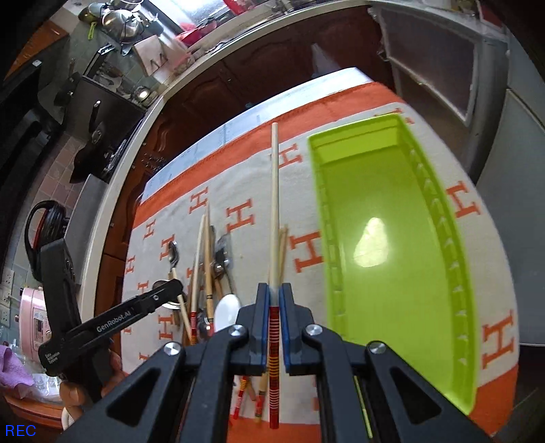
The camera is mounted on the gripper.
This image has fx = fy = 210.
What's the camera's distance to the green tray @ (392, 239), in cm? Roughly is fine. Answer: It's roughly 18 centimeters from the lens.
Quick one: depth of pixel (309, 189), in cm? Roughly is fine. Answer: The depth is 25 centimeters.
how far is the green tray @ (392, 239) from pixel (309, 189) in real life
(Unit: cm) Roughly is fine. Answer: Approximately 12 centimeters.
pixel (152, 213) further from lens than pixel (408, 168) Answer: Yes
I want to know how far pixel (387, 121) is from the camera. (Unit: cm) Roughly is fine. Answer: It's 18 centimeters away.
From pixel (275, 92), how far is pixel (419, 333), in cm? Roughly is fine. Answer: Close to 106 centimeters.
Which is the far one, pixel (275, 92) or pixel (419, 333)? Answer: Pixel (275, 92), by depth.
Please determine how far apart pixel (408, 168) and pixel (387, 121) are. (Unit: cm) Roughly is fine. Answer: 6 centimeters
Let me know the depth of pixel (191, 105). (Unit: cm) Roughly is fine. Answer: Looks like 85 centimeters.
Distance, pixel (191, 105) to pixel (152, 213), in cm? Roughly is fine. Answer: Close to 74 centimeters.
